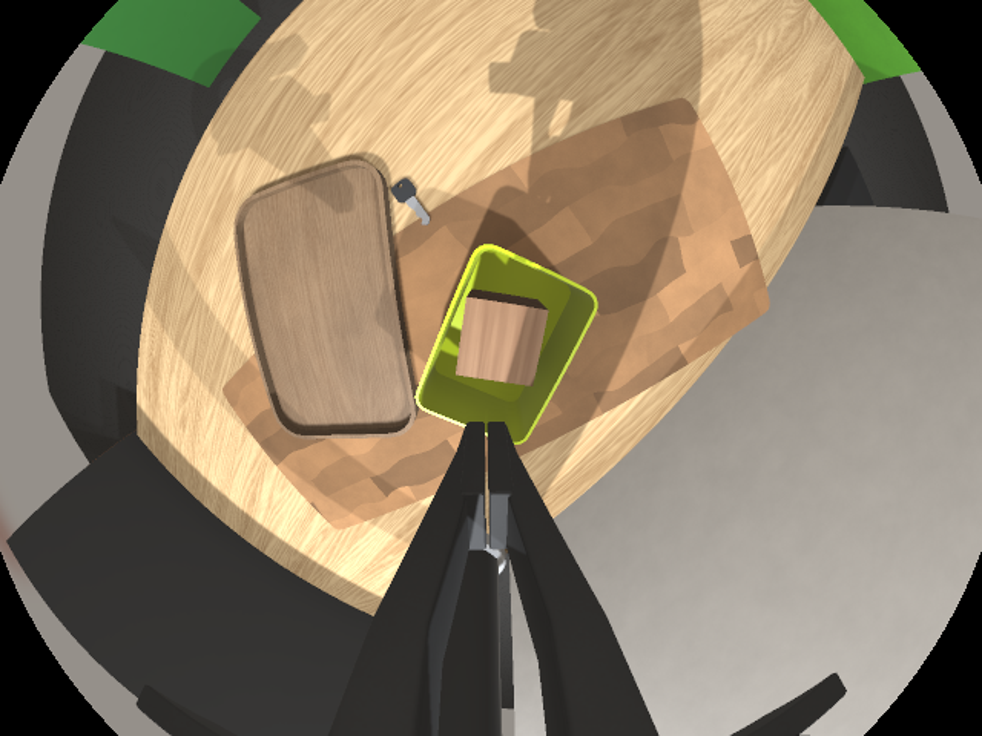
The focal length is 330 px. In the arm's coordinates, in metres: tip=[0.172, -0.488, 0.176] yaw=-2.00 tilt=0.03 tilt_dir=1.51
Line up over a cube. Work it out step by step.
Cube: pixel (500, 338)
Spot straight below the gripper: (490, 354)
Offset right in the image ≈ 0.008 m
Offset up in the image ≈ 0.012 m
Image right, in the arm's axes = (cos(yaw), sin(yaw)) = (cos(-2.00), sin(-2.00)) = (-0.416, -0.909)
Image up, in the arm's axes = (-sin(yaw), cos(yaw)) = (0.909, -0.416)
Move = offset right × image right + offset up × image up = 0.008 × (-0.416, -0.909) + 0.012 × (0.909, -0.416) = (0.008, -0.012) m
Goal = tip + move = (0.172, -0.488) + (0.008, -0.012) = (0.180, -0.500) m
Length of the move = √(0.008² + (-0.012)²) = 0.014 m
Lined up before the move (within 0.02 m)? 0.014 < 0.02, so yes
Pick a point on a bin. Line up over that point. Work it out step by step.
Bin: pixel (554, 358)
Spot straight below the gripper: (490, 354)
Offset right in the image ≈ 0.047 m
Offset up in the image ≈ -0.007 m
Image right, in the arm's axes = (cos(yaw), sin(yaw)) = (cos(-2.00), sin(-2.00)) = (-0.416, -0.909)
Image up, in the arm's axes = (-sin(yaw), cos(yaw)) = (0.909, -0.416)
Move = offset right × image right + offset up × image up = 0.047 × (-0.416, -0.909) + (-0.007) × (0.909, -0.416) = (-0.026, -0.040) m
Goal = tip + move = (0.172, -0.488) + (-0.026, -0.040) = (0.146, -0.528) m
Length of the move = √((-0.026)² + (-0.040)²) = 0.048 m
Lined up before the move (within 0.02 m)? 0.048 ≥ 0.02, so no
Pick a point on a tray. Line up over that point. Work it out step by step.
Tray: pixel (327, 304)
Spot straight below the gripper: (490, 354)
Offset right in the image ≈ -0.147 m
Offset up in the image ≈ 0.033 m
Image right, in the arm's axes = (cos(yaw), sin(yaw)) = (cos(-2.00), sin(-2.00)) = (-0.416, -0.909)
Image up, in the arm's axes = (-sin(yaw), cos(yaw)) = (0.909, -0.416)
Move = offset right × image right + offset up × image up = -0.147 × (-0.416, -0.909) + 0.033 × (0.909, -0.416) = (0.091, 0.120) m
Goal = tip + move = (0.172, -0.488) + (0.091, 0.120) = (0.263, -0.368) m
Length of the move = √(0.091² + 0.120²) = 0.151 m
Lined up before the move (within 0.02 m)? 0.151 ≥ 0.02, so no
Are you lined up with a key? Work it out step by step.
Key: pixel (408, 198)
Spot straight below the gripper: (490, 354)
Offset right in the image ≈ -0.066 m
Offset up in the image ≈ 0.118 m
Image right, in the arm's axes = (cos(yaw), sin(yaw)) = (cos(-2.00), sin(-2.00)) = (-0.416, -0.909)
Image up, in the arm's axes = (-sin(yaw), cos(yaw)) = (0.909, -0.416)
Move = offset right × image right + offset up × image up = -0.066 × (-0.416, -0.909) + 0.118 × (0.909, -0.416) = (0.135, 0.011) m
Goal = tip + move = (0.172, -0.488) + (0.135, 0.011) = (0.307, -0.477) m
Length of the move = √(0.135² + 0.011²) = 0.135 m
Lined up (within 0.02 m)? 0.135 ≥ 0.02, so no
